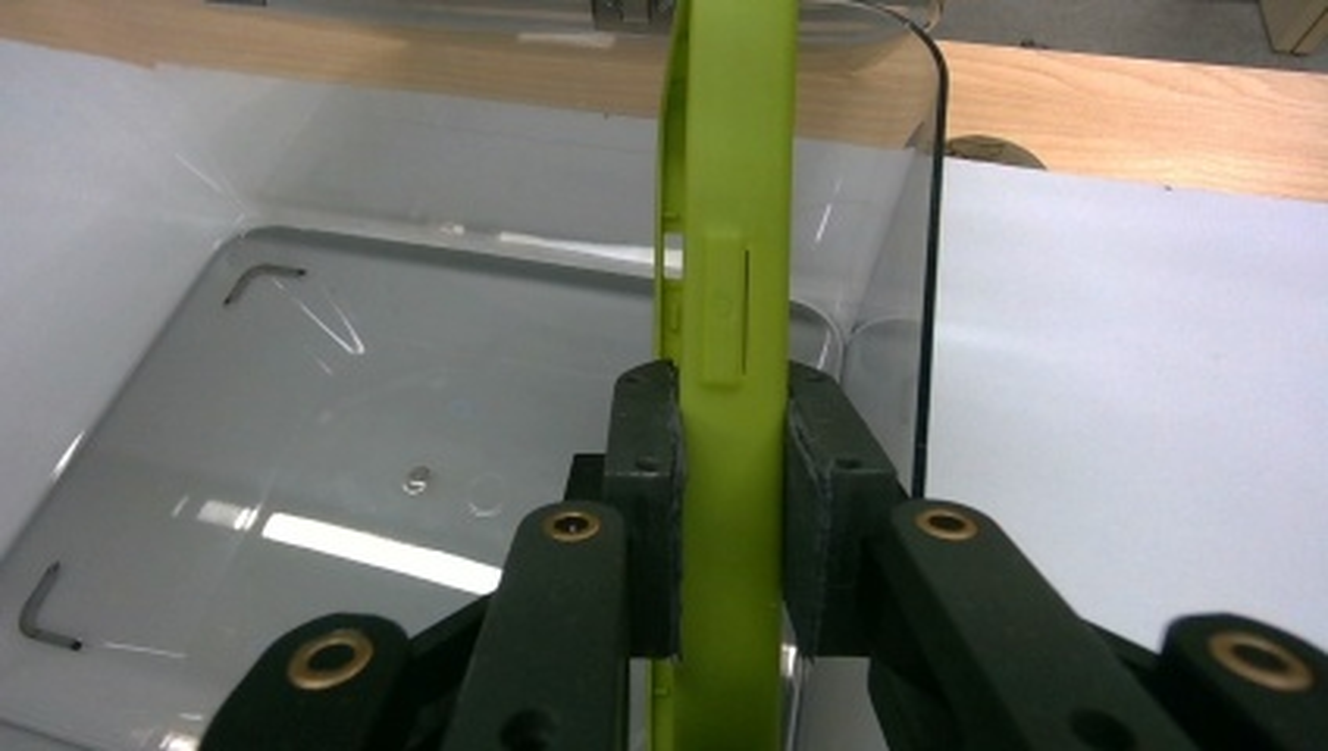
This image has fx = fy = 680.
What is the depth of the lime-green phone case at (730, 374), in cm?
7.4
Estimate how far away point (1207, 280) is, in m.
0.210
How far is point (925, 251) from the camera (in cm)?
10.4
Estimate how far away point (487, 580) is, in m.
0.180
